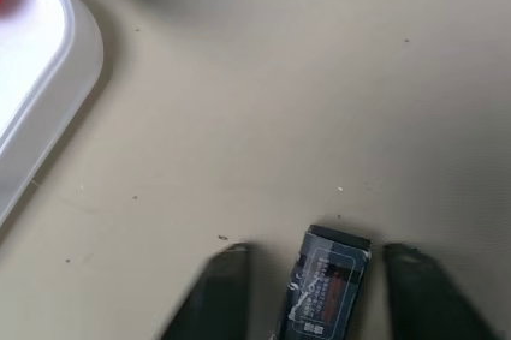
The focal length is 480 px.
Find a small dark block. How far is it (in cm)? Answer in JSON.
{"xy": [319, 317], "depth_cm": 11.0}
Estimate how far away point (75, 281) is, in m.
0.12
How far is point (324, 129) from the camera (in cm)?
12.0
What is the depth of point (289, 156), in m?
0.12
